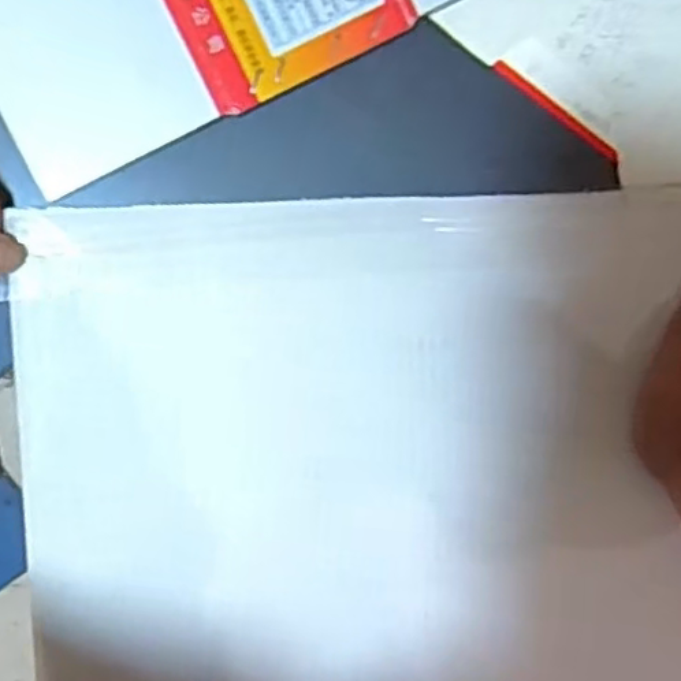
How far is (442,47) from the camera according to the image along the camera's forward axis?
1.507ft

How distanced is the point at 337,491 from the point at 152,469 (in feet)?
0.330

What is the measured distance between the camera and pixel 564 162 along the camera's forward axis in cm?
47.8

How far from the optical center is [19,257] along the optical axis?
413mm

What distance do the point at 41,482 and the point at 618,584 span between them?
1.130ft

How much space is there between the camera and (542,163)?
47.8 cm

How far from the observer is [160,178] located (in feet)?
1.451

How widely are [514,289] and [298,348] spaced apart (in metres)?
0.120

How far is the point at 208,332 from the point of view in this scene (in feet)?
1.468

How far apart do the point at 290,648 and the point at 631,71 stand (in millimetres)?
360

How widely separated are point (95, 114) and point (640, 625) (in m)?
0.424

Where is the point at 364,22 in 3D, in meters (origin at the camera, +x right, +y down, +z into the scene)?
(0.011, -0.162, 0.443)

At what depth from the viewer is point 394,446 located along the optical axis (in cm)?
46.3

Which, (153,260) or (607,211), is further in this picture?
(607,211)

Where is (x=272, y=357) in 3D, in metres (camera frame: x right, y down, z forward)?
(-0.038, 0.010, 0.457)

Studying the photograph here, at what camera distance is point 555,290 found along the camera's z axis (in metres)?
0.470

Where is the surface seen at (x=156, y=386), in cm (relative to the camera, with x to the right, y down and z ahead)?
(-9.9, 2.5, 44.3)

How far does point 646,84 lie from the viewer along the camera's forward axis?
475 mm
